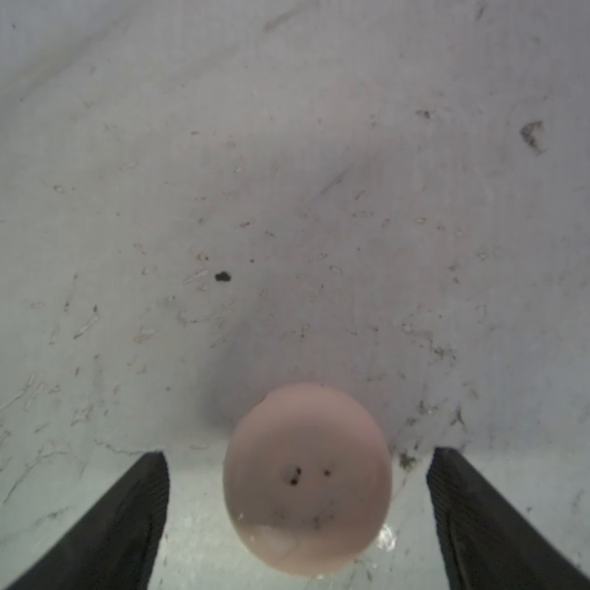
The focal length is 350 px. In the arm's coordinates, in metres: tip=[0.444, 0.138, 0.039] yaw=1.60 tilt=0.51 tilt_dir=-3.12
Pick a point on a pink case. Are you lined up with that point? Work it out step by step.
Pink case: pixel (308, 479)
Where the gripper would land: (298, 470)
Error right in the image ≈ 0.002 m
Error up in the image ≈ 0.003 m
Image right, in the arm's axes = (cos(yaw), sin(yaw)) = (cos(1.60), sin(1.60)) = (-0.029, 1.000)
Image up, in the arm's axes = (-sin(yaw), cos(yaw)) = (-1.000, -0.029)
Move = error right × image right + error up × image up = 0.002 × (-0.029, 1.000) + 0.003 × (-1.000, -0.029) = (-0.003, 0.002) m
Goal = tip + move = (0.444, 0.138) + (-0.003, 0.002) = (0.441, 0.140) m
Distance to move = √((-0.003)² + 0.002²) = 0.004 m
Lined up (within 0.02 m)? 0.004 < 0.02, so yes
